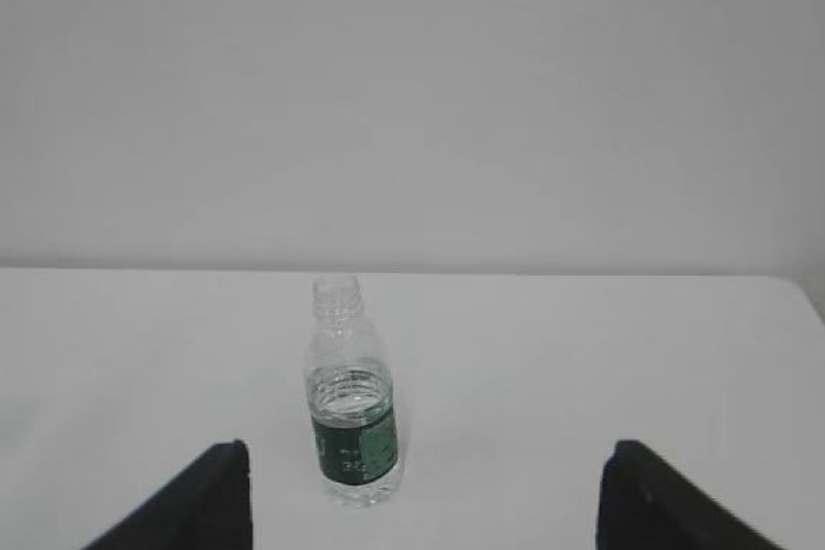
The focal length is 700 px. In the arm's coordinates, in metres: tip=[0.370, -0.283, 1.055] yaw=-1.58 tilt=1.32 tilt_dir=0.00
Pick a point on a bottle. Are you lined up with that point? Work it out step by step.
Bottle: at (352, 397)
Where the gripper would land if lowered vertically: below the image
Offset right in the image: about -0.048 m
Offset up in the image: about 0.246 m
Image right, in the arm's axes = (cos(yaw), sin(yaw)) = (cos(-1.58), sin(-1.58)) = (-0.009, -1.000)
Image up, in the arm's axes = (-sin(yaw), cos(yaw)) = (1.000, -0.009)
Move = offset right * image right + offset up * image up = -0.048 * (-0.009, -1.000) + 0.246 * (1.000, -0.009) = (0.246, 0.046) m
Target = tip + move = (0.370, -0.283) + (0.246, 0.046) = (0.616, -0.237) m
Length of the move = sqrt(0.246^2 + 0.046^2) = 0.250 m
Lined up (within 0.02 m)? 0.250 >= 0.02, so no
